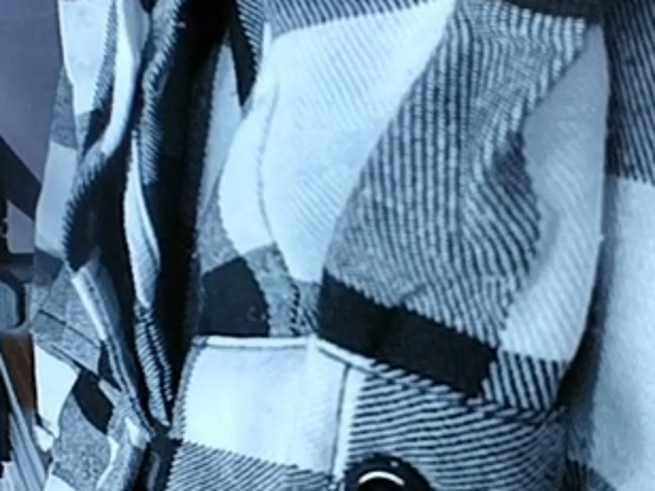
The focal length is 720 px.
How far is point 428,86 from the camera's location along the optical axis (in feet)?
0.24

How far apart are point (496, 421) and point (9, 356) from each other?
0.43 meters

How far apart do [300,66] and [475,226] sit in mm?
40

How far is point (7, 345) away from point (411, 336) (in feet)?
1.43

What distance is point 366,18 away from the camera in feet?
0.30

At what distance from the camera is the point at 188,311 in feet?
0.46

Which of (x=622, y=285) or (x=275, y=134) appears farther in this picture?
(x=275, y=134)

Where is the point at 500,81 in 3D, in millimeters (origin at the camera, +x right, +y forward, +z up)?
(17, 69, 16)

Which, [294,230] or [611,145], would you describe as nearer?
[611,145]

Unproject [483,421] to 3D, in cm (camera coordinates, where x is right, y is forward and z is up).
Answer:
(1.7, 7.6, -1.9)

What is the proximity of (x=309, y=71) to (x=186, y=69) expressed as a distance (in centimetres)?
4.6

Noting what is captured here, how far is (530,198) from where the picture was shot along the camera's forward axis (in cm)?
7.0

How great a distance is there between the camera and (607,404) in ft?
0.24

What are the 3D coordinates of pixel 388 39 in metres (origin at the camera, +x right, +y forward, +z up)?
(0.007, 0.088, 0.026)

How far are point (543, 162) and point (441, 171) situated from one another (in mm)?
11

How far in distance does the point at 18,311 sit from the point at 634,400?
0.636ft

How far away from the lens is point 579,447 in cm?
7.8

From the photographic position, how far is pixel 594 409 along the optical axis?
0.250ft

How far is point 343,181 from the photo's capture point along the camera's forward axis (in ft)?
0.30

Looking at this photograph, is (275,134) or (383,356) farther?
(275,134)

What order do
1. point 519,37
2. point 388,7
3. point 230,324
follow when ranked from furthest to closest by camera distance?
point 230,324, point 388,7, point 519,37

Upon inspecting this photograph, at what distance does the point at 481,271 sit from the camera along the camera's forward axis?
73mm

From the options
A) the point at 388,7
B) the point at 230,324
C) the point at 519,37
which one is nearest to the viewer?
the point at 519,37
